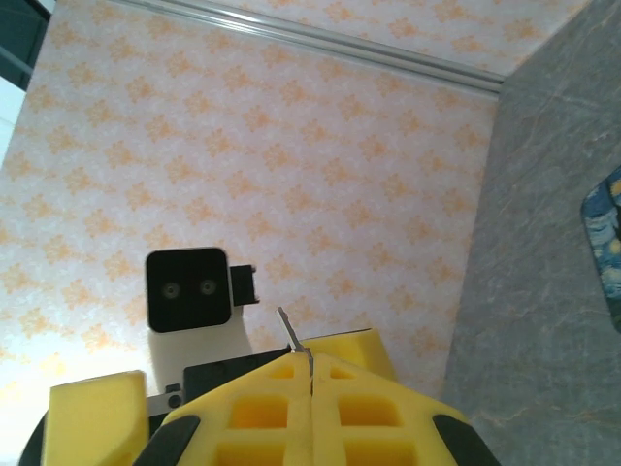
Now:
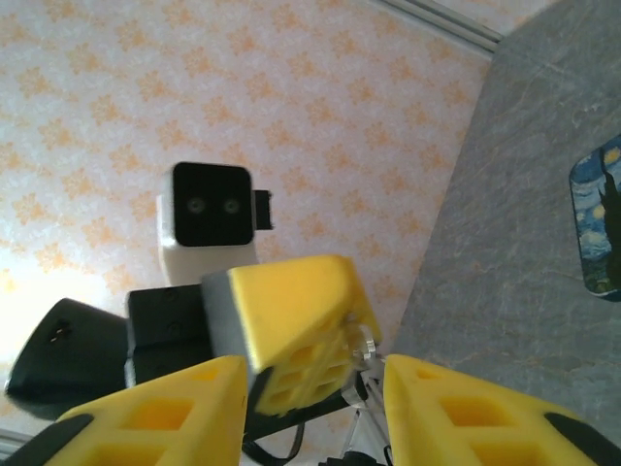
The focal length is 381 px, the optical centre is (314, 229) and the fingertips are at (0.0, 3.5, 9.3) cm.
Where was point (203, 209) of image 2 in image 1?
[178, 293]
